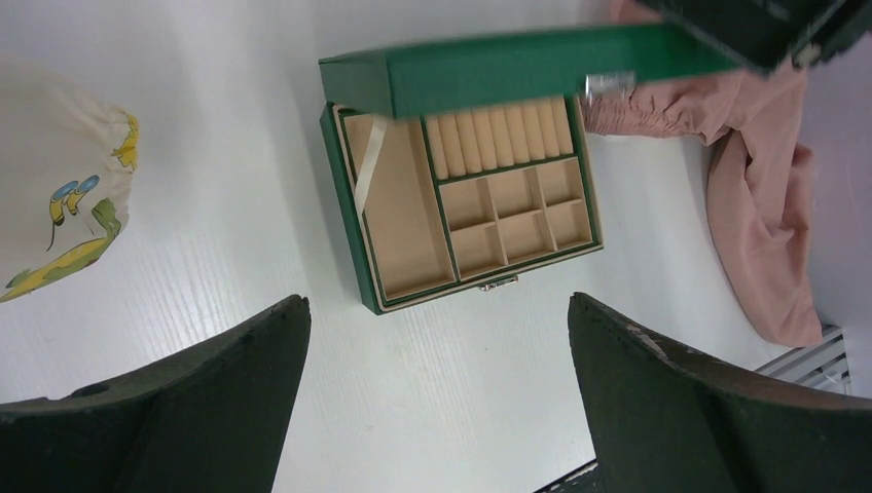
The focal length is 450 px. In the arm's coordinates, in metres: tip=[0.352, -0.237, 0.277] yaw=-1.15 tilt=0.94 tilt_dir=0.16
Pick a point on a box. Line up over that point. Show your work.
Box: pixel (452, 125)
Spot straight below the gripper: (339, 272)
Gap right in the image ≈ 0.086 m
Gap up in the image ≈ 0.124 m
Image right, in the arm's axes = (cos(yaw), sin(yaw)) = (cos(-1.15), sin(-1.15)) = (0.408, -0.913)
Image up, in the arm's axes = (-sin(yaw), cos(yaw)) = (0.913, 0.408)
Move = gap right × image right + gap up × image up = 0.086 × (0.408, -0.913) + 0.124 × (0.913, 0.408) = (0.148, -0.028) m
Goal = tip + move = (0.352, -0.237) + (0.148, -0.028) = (0.500, -0.265) m
Length of the move = √(0.148² + (-0.028)²) = 0.151 m
Lined up before the move (within 0.02 m)? 0.151 ≥ 0.02, so no
